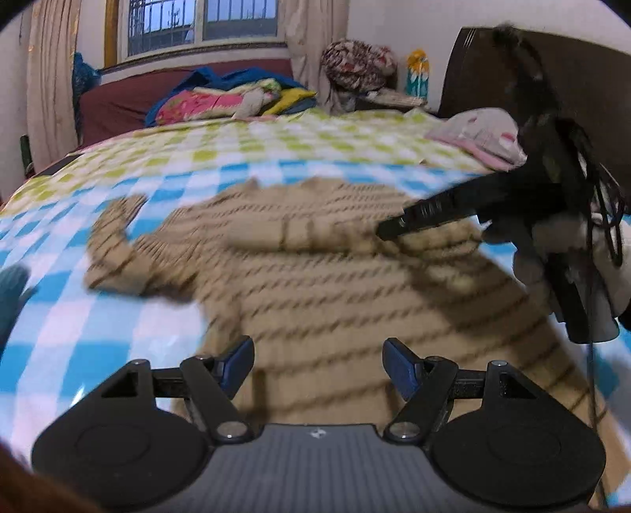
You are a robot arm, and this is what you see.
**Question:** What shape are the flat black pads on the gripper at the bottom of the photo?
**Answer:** Round, like discs

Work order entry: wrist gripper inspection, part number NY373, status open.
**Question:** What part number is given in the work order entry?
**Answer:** NY373

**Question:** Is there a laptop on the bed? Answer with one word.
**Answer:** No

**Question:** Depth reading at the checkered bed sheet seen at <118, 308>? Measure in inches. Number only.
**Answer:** 8.4

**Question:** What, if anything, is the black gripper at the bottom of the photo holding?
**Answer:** It is not holding anything.

